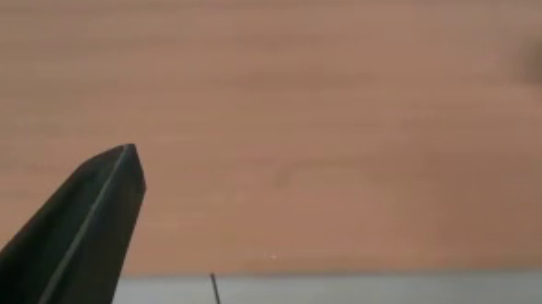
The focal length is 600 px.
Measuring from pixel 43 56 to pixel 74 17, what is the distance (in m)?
0.10

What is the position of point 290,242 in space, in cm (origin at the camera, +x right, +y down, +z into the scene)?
(1.4, 6.6, 43.6)

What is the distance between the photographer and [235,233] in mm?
448

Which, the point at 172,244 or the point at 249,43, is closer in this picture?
the point at 172,244

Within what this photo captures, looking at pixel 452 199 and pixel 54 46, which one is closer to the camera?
pixel 452 199

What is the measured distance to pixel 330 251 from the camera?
0.43 metres

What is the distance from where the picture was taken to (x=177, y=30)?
2.448 feet

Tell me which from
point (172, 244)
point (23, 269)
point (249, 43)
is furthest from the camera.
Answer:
point (249, 43)

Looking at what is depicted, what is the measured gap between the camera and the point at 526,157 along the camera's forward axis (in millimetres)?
496

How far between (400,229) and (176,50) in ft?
1.22

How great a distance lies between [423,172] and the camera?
0.49 m

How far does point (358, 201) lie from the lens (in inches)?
18.37

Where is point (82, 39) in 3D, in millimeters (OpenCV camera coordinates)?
(-223, -132, 743)

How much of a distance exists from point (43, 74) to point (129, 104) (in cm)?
12.8

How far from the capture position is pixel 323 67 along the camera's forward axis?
64.5 cm

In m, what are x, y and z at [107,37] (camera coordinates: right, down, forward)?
(-0.192, -0.134, 0.738)

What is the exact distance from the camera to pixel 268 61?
66.5 centimetres

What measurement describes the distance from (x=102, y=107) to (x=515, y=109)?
400 millimetres

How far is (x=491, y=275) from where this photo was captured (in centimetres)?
41.5

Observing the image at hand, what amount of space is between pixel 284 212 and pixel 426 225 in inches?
4.27

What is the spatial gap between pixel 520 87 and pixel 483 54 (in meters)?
0.08

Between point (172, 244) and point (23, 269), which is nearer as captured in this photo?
point (23, 269)

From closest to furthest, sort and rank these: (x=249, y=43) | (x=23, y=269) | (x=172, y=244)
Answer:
(x=23, y=269) < (x=172, y=244) < (x=249, y=43)
